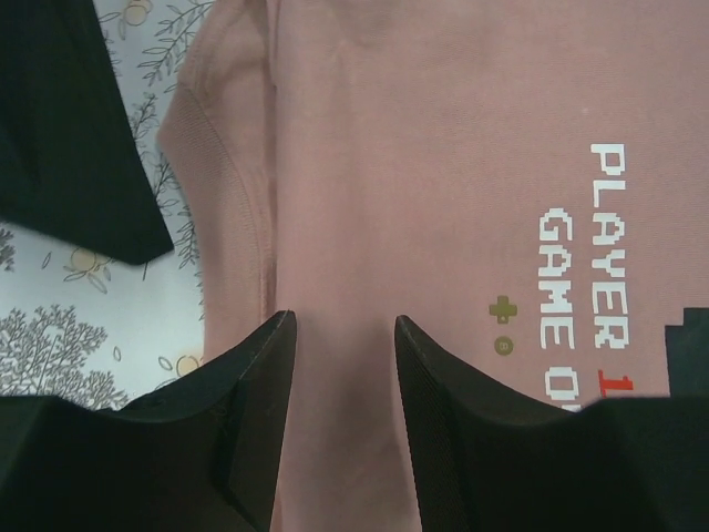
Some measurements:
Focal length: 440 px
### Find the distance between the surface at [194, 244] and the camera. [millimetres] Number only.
182

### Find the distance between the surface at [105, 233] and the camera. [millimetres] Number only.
106

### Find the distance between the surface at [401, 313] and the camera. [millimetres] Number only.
167

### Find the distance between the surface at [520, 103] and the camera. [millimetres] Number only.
169

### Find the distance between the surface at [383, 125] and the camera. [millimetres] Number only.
171

